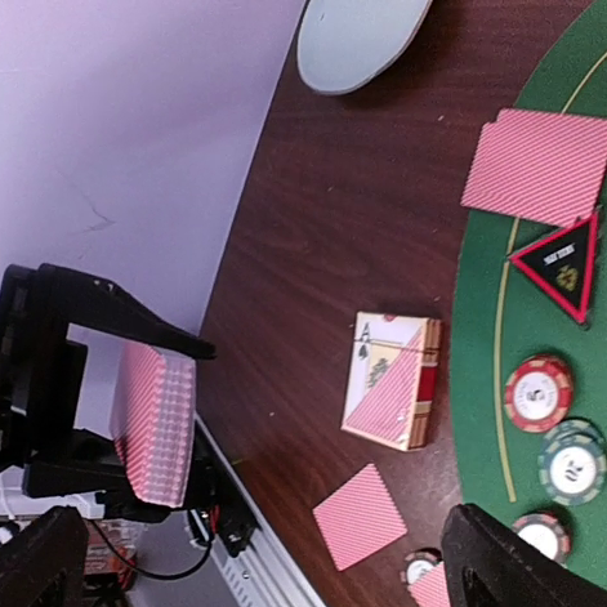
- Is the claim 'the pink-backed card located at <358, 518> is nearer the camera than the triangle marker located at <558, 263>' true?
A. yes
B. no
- B
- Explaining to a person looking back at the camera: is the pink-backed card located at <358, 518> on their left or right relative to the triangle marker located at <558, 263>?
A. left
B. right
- B
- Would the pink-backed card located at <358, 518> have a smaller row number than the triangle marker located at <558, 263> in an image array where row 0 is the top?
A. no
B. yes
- A
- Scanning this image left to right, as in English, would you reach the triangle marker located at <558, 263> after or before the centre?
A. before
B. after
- B
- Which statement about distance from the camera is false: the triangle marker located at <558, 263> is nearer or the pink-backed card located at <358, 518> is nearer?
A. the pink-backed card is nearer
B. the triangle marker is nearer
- A
